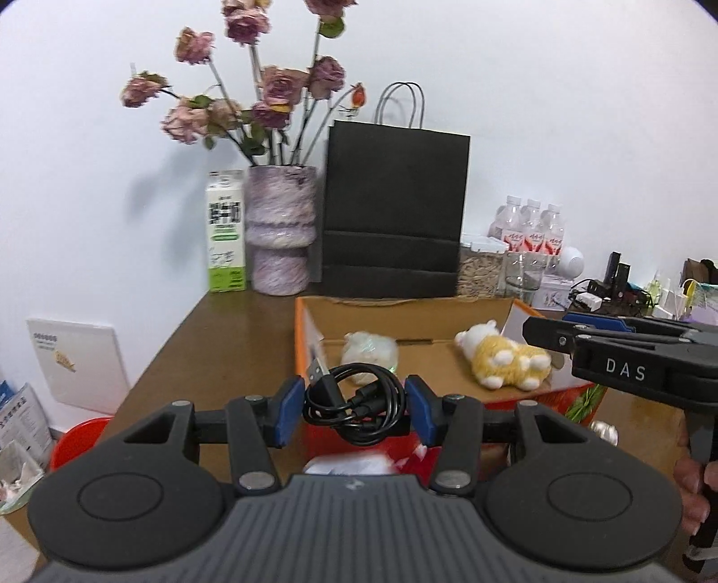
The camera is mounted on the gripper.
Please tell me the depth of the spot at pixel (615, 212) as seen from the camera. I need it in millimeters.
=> 705 millimeters
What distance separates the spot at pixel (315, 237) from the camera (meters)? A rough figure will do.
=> 0.60 meters
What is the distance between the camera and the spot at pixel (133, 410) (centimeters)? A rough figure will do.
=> 29 centimeters
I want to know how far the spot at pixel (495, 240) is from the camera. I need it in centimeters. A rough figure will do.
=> 65 centimeters
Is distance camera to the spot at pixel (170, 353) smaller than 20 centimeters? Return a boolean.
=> false
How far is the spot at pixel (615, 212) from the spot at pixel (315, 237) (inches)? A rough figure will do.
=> 32 inches
